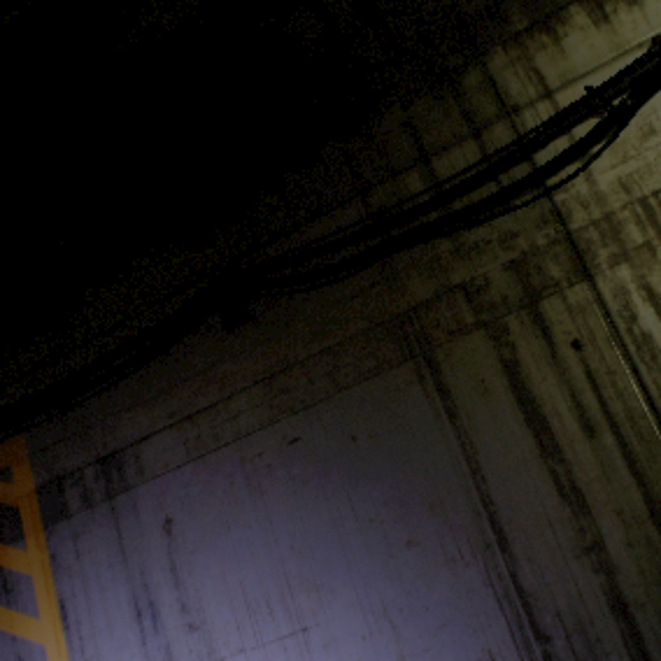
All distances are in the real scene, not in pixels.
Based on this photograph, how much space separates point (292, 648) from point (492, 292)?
234 centimetres

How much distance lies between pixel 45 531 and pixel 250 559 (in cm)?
161

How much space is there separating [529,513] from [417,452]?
0.69 meters

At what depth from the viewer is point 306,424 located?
4507 mm

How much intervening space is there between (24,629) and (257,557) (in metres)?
1.84

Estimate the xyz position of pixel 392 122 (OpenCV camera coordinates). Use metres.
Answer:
(0.40, -1.31, 4.71)

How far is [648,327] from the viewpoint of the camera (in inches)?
151

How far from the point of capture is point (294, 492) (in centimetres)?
444

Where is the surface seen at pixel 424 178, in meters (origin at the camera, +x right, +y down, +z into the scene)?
(0.58, -0.92, 4.53)

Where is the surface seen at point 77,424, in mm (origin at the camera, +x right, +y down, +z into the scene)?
(-1744, 661, 5213)

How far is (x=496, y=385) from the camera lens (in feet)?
13.4

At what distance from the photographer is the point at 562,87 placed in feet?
14.1

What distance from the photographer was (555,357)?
399cm

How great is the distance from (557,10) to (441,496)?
2927 mm

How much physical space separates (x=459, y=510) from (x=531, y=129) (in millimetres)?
2202

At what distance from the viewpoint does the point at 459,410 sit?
163 inches

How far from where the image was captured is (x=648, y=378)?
3.78m

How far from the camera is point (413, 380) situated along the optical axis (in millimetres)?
4288
